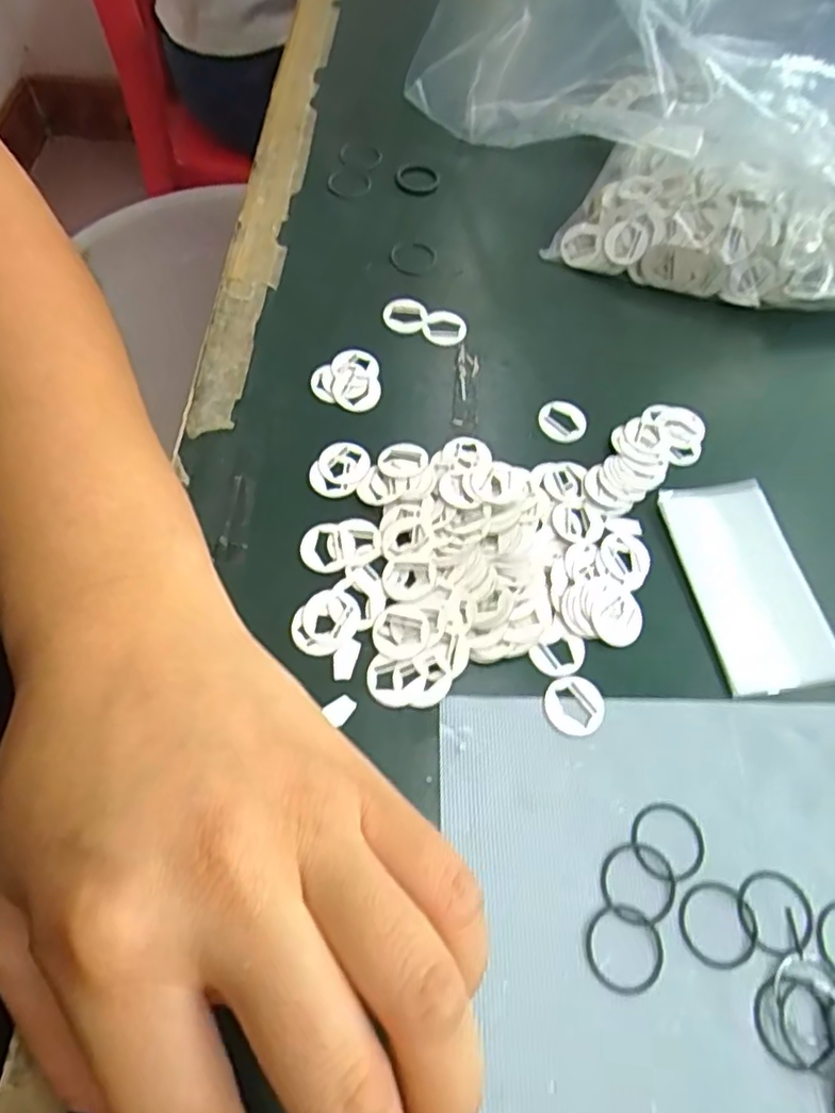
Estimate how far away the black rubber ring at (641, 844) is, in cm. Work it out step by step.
Endpoints: (676, 805), (676, 882)
Real size ≈ 2.2 cm
Size in the image = 882 - 805 = 77 px
Focal length ≈ 690 px
Depth = focal length × real size / size in the image = 690 × 2.2 / 77 = 19.7 cm
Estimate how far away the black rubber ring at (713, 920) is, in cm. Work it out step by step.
Endpoints: (718, 882), (718, 970)
Real size ≈ 2.4 cm
Size in the image = 970 - 882 = 88 px
Depth = focal length × real size / size in the image = 690 × 2.4 / 88 = 18.8 cm
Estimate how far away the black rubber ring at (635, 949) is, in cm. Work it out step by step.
Endpoints: (625, 904), (625, 996)
Real size ≈ 2.4 cm
Size in the image = 996 - 904 = 92 px
Depth = focal length × real size / size in the image = 690 × 2.4 / 92 = 18.0 cm
